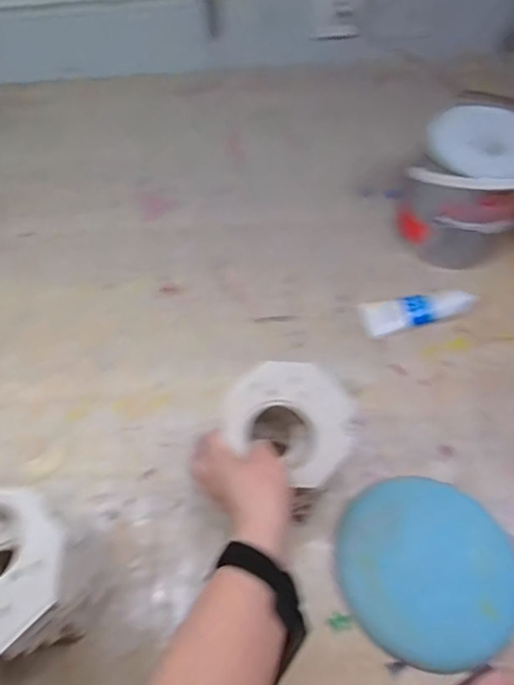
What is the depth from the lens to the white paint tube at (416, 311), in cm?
71.9
